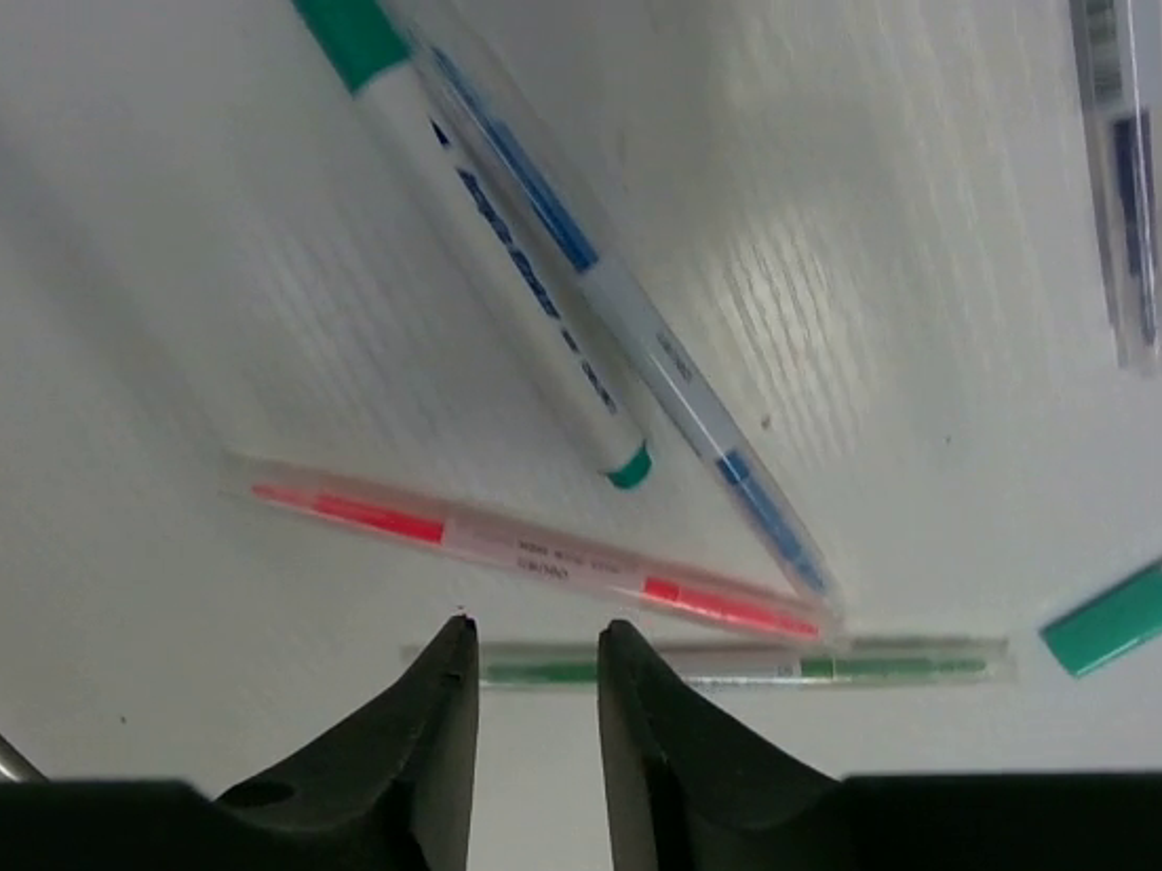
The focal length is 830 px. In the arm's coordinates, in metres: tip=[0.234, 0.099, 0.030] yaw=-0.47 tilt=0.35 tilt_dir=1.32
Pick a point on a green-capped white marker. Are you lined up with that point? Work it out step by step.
Green-capped white marker: pixel (496, 211)
Spot straight below the gripper: (555, 507)
Error right in the picture ≈ -0.011 m
Error up in the picture ≈ 0.065 m
Picture right, in the arm's axes = (cos(yaw), sin(yaw)) = (cos(-0.47), sin(-0.47)) = (0.892, -0.453)
Picture up, in the arm's axes = (-sin(yaw), cos(yaw)) = (0.453, 0.892)
Move = error right * picture right + error up * picture up = -0.011 * (0.892, -0.453) + 0.065 * (0.453, 0.892) = (0.020, 0.063) m
New position = tip + move = (0.234, 0.099) + (0.020, 0.063) = (0.254, 0.162) m
Length of the move = sqrt(0.020^2 + 0.063^2) = 0.066 m
Lined up (within 0.02 m)? 0.066 >= 0.02, so no
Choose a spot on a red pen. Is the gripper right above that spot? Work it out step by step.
Red pen: pixel (538, 553)
Spot straight below the gripper: (555, 507)
Error right in the picture ≈ -0.004 m
Error up in the picture ≈ -0.011 m
Picture right, in the arm's axes = (cos(yaw), sin(yaw)) = (cos(-0.47), sin(-0.47)) = (0.892, -0.453)
Picture up, in the arm's axes = (-sin(yaw), cos(yaw)) = (0.453, 0.892)
Move = error right * picture right + error up * picture up = -0.004 * (0.892, -0.453) + (-0.011) * (0.453, 0.892) = (-0.009, -0.008) m
New position = tip + move = (0.234, 0.099) + (-0.009, -0.008) = (0.225, 0.091) m
Length of the move = sqrt((-0.009)^2 + (-0.008)^2) = 0.012 m
Lined up (within 0.02 m)? 0.012 < 0.02, so yes
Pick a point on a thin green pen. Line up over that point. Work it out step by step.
Thin green pen: pixel (791, 665)
Spot straight below the gripper: (555, 507)
Error right in the picture ≈ 0.059 m
Error up in the picture ≈ -0.043 m
Picture right, in the arm's axes = (cos(yaw), sin(yaw)) = (cos(-0.47), sin(-0.47)) = (0.892, -0.453)
Picture up, in the arm's axes = (-sin(yaw), cos(yaw)) = (0.453, 0.892)
Move = error right * picture right + error up * picture up = 0.059 * (0.892, -0.453) + (-0.043) * (0.453, 0.892) = (0.033, -0.065) m
New position = tip + move = (0.234, 0.099) + (0.033, -0.065) = (0.267, 0.034) m
Length of the move = sqrt(0.033^2 + (-0.065)^2) = 0.073 m
Lined up already (within 0.02 m)? 0.073 >= 0.02, so no
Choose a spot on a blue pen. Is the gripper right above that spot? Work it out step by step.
Blue pen: pixel (728, 454)
Spot straight below the gripper: (555, 507)
Error right in the picture ≈ 0.037 m
Error up in the picture ≈ 0.015 m
Picture right, in the arm's axes = (cos(yaw), sin(yaw)) = (cos(-0.47), sin(-0.47)) = (0.892, -0.453)
Picture up, in the arm's axes = (-sin(yaw), cos(yaw)) = (0.453, 0.892)
Move = error right * picture right + error up * picture up = 0.037 * (0.892, -0.453) + 0.015 * (0.453, 0.892) = (0.040, -0.003) m
New position = tip + move = (0.234, 0.099) + (0.040, -0.003) = (0.274, 0.096) m
Length of the move = sqrt(0.040^2 + (-0.003)^2) = 0.040 m
Lined up (within 0.02 m)? 0.040 >= 0.02, so no
